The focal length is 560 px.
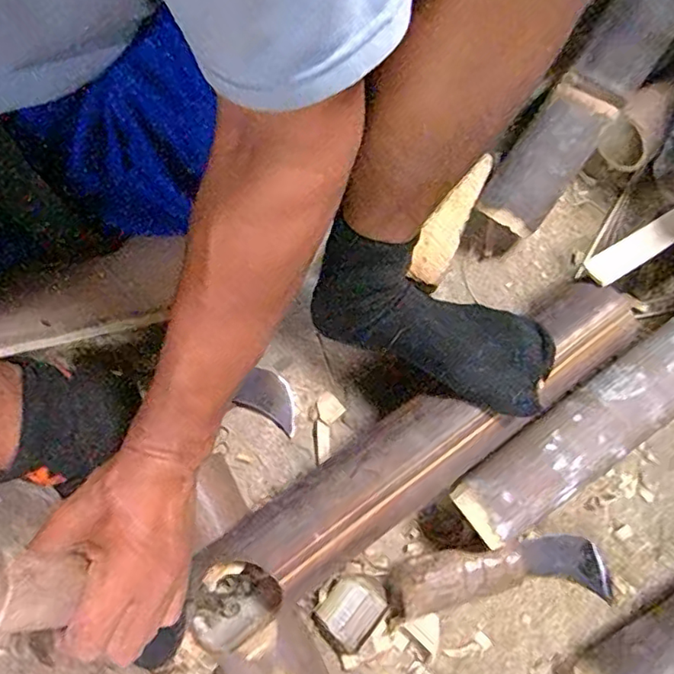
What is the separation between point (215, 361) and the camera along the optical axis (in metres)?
0.350

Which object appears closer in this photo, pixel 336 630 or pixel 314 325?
pixel 336 630

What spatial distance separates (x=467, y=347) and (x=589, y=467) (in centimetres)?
14.4

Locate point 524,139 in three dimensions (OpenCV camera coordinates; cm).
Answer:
(18.2, -19.2, 54.7)

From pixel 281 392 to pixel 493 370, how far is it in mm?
215

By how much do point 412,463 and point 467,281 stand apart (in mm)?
230

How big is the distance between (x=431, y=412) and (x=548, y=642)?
24.1 centimetres

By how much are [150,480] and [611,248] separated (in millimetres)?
470

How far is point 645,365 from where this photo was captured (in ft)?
1.600

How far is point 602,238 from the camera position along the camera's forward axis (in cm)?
59.9

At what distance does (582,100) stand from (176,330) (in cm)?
43.0

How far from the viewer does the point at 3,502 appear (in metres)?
0.559

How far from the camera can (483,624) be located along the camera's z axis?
1.702 feet

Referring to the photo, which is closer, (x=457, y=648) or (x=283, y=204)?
(x=283, y=204)

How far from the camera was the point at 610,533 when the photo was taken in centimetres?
53.4

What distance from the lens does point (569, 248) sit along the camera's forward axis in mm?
607

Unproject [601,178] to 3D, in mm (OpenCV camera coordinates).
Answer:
(291, -175, 618)

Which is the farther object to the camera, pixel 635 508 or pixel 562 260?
pixel 562 260

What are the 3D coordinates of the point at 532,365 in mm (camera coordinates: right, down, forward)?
(166, 24, 477)

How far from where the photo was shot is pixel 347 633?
507 millimetres

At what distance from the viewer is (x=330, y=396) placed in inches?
22.87

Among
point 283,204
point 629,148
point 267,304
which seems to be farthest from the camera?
point 629,148

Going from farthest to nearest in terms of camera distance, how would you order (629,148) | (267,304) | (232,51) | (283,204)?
(629,148)
(267,304)
(283,204)
(232,51)
